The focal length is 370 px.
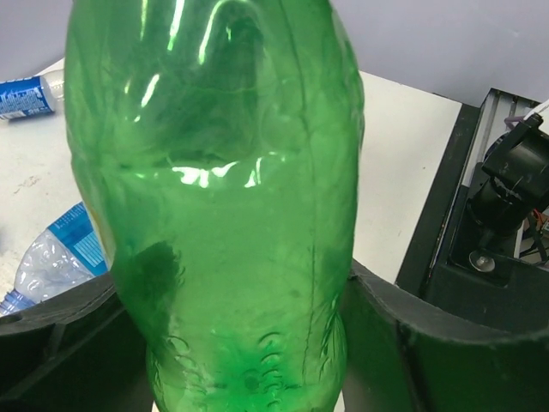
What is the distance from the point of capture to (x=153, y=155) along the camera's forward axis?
0.216ft

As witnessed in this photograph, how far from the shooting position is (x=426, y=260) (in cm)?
46.4

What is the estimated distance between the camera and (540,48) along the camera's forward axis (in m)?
0.607

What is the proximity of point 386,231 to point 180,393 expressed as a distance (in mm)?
427

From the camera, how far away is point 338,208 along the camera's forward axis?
77 mm

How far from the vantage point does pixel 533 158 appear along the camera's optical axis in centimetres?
38.3

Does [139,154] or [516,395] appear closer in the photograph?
[516,395]

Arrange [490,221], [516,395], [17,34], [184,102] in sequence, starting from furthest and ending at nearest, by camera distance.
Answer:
1. [17,34]
2. [490,221]
3. [184,102]
4. [516,395]

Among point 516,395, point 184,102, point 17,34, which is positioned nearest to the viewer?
point 516,395

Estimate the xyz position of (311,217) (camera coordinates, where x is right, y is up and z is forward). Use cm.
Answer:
(0.7, -0.2, 7.4)

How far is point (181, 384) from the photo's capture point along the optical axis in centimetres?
9.2

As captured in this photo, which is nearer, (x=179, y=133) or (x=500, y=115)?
(x=179, y=133)

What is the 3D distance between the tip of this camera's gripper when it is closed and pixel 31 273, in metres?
0.334

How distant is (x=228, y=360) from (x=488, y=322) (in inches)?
16.42

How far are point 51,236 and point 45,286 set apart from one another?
0.185 ft

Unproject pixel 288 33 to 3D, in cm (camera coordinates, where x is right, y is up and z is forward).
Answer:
(0.2, 2.9, 6.3)

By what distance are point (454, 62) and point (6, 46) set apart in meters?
0.779

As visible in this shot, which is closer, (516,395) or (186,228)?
(516,395)

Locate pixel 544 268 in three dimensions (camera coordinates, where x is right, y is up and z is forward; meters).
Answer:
(0.329, -0.076, 0.460)

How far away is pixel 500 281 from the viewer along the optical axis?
44.3cm

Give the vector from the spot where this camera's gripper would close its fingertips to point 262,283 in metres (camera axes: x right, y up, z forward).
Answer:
(0.008, 0.002, -0.071)

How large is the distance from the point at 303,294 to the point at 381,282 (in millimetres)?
31

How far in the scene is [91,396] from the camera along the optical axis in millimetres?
76

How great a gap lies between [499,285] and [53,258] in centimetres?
50.9

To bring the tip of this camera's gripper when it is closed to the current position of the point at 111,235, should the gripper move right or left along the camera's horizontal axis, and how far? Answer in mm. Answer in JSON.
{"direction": "left", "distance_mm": 22}

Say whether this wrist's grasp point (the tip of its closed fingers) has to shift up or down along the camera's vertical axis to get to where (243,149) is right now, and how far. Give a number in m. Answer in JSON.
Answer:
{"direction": "up", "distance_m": 0.029}

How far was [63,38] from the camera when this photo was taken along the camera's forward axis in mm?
687
